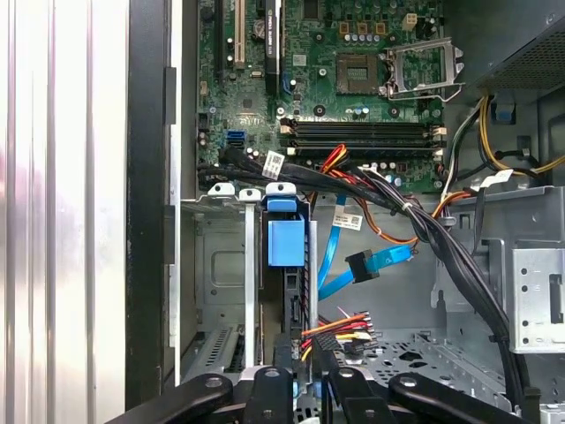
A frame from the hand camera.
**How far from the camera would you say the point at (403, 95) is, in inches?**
13.8 inches

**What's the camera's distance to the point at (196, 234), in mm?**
354 millimeters

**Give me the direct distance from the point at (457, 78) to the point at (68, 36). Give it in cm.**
39.5 centimeters

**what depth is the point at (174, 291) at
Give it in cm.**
18.9 centimeters

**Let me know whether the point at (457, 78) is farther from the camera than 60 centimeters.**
no

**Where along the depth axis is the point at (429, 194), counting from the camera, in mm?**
356 millimeters

